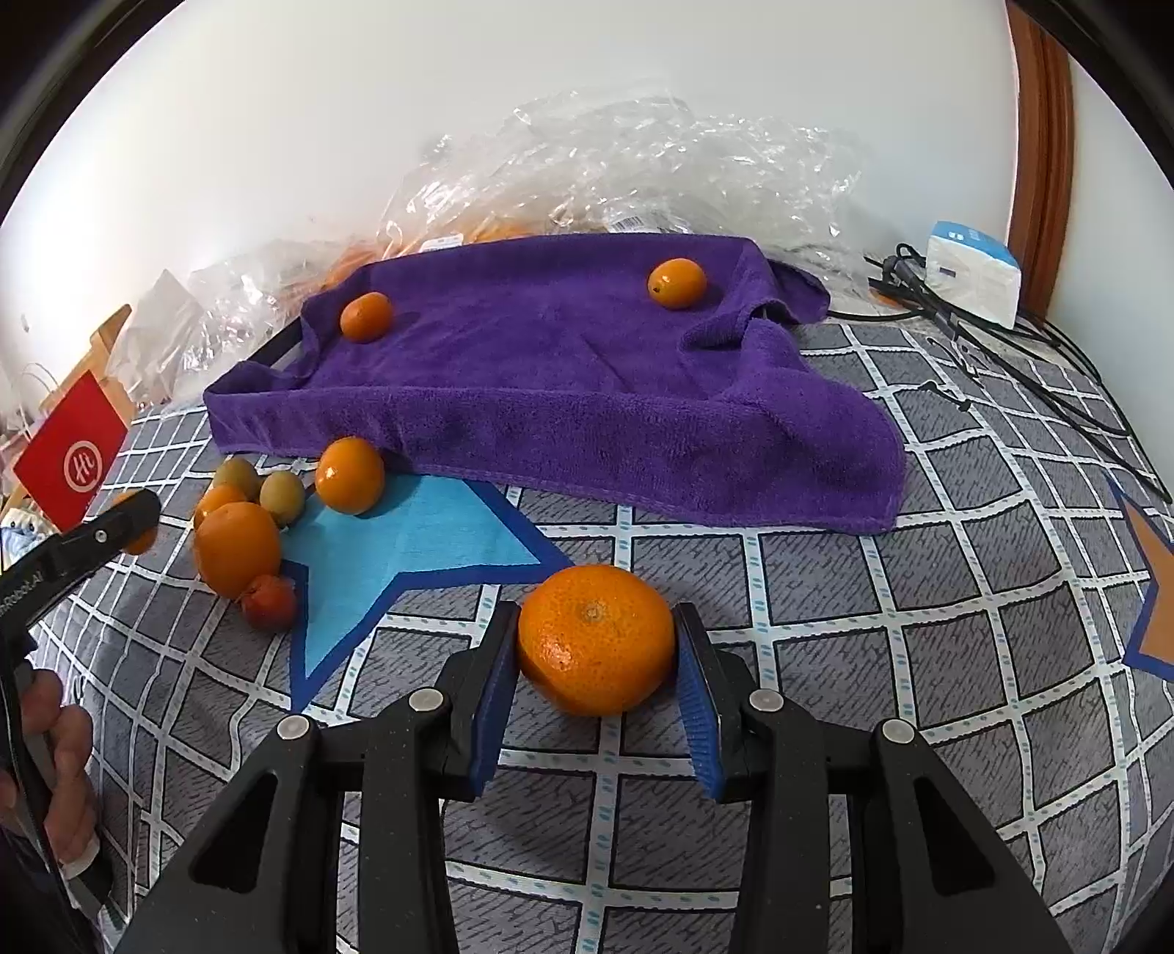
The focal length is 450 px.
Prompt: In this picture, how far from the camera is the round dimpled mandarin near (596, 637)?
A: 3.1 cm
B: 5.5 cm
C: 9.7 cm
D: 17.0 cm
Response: C

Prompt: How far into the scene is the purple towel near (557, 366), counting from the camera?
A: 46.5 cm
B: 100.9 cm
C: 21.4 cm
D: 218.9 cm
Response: C

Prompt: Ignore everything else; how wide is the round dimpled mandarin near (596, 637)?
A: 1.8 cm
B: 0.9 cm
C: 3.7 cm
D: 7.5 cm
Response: C

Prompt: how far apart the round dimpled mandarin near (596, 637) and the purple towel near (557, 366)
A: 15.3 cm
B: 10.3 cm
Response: A

